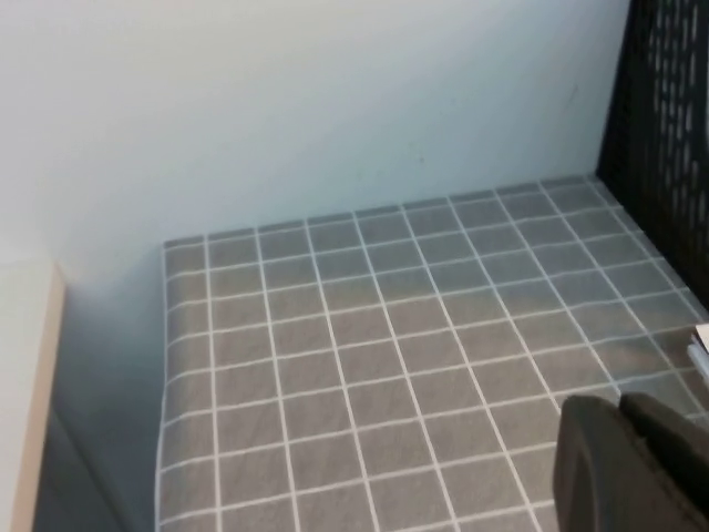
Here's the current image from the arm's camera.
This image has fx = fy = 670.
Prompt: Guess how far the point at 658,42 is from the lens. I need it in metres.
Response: Somewhere near 0.58 metres.

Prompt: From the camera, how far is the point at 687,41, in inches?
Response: Roughly 21 inches.

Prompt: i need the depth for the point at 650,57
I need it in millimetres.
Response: About 595 millimetres from the camera.

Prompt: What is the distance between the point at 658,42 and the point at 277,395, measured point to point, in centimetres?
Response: Roughly 44 centimetres in a straight line.

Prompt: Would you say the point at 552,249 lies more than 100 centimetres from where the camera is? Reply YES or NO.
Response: NO

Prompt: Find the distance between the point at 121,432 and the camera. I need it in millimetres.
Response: The camera is 842 millimetres from the point at 121,432.

